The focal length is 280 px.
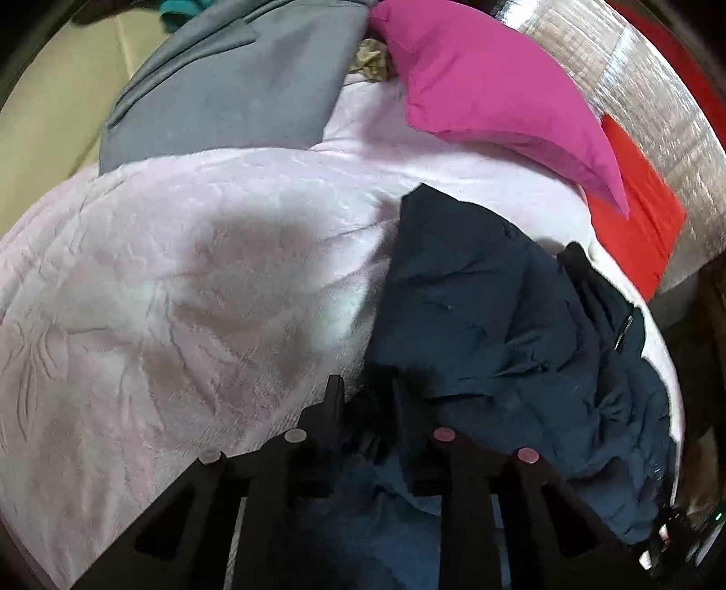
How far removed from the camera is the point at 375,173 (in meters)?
0.27

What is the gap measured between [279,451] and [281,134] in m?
0.28

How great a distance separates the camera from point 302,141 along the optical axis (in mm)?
251

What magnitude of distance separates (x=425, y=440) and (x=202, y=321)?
132 millimetres

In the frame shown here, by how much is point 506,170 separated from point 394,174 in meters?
0.15

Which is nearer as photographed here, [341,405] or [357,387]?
[341,405]

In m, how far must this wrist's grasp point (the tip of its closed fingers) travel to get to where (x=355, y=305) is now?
0.05

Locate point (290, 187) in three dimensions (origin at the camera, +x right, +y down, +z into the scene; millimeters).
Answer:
(-61, -104, 216)

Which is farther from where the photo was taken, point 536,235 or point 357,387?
point 536,235

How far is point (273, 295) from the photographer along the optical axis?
0.525 feet

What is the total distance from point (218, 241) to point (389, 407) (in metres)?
0.15

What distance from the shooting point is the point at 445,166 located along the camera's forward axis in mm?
291

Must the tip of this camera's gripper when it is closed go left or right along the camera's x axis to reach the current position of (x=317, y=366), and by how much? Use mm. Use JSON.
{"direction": "left", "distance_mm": 23}

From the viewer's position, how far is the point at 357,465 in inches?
4.19

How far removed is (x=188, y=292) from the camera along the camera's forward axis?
14.7cm

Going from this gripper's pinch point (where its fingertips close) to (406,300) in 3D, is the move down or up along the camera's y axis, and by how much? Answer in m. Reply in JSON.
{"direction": "up", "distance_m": 0.039}

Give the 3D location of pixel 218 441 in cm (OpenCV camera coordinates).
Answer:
(-7.2, 6.6, 11.4)

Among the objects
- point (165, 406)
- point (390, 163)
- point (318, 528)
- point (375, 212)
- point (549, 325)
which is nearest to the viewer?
point (318, 528)

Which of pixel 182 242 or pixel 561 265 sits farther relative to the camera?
pixel 561 265

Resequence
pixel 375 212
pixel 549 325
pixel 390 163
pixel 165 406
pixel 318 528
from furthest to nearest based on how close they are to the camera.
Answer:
pixel 390 163 > pixel 375 212 > pixel 549 325 > pixel 165 406 > pixel 318 528

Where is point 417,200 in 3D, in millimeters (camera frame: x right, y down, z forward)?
(37, -72, 172)

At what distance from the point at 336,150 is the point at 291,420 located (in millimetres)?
271

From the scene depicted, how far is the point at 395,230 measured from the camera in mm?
208

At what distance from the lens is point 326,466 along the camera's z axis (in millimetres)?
70

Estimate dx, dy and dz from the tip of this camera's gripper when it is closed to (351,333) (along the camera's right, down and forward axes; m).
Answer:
(-0.006, -0.021, 0.028)

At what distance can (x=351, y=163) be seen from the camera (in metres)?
0.27

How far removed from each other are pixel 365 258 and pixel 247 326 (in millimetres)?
93
